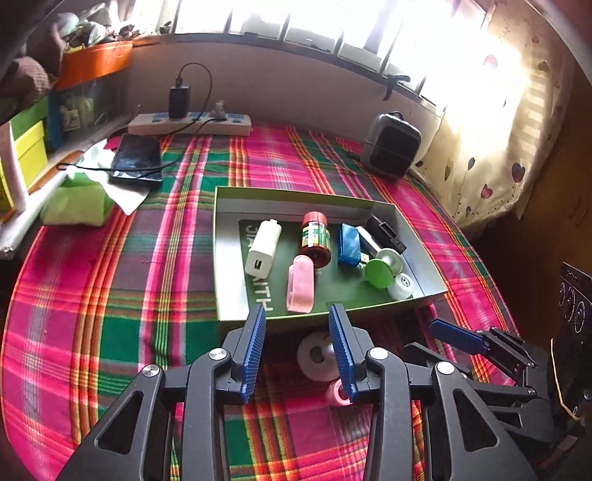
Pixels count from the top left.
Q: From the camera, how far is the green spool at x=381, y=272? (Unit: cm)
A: Estimated at 21.9 cm.
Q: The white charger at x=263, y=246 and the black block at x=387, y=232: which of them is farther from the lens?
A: The more distant is the black block.
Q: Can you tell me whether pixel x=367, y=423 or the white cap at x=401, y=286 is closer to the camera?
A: It looks like pixel x=367, y=423 is nearer.
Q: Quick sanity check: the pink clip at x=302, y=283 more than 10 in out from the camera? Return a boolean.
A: false
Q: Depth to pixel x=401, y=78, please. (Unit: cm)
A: Approximately 43.7 cm.
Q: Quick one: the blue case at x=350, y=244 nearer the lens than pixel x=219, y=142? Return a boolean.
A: true
